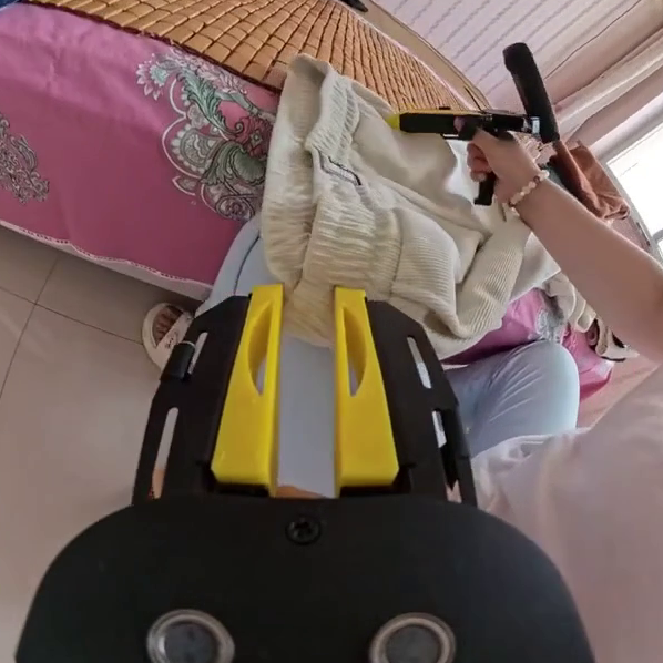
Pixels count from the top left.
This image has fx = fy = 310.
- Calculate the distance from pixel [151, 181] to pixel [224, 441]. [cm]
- 32.3 cm
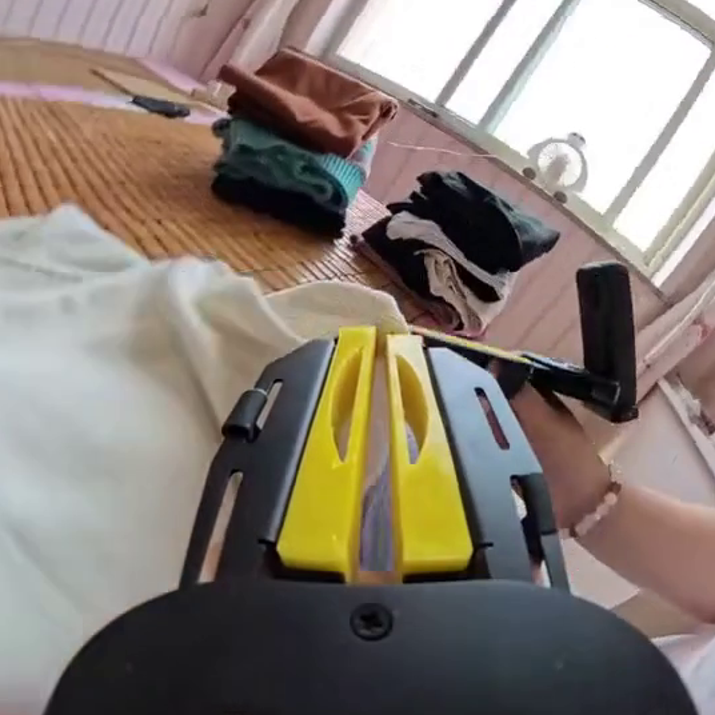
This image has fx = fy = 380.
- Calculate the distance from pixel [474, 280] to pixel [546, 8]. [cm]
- 194.4 cm
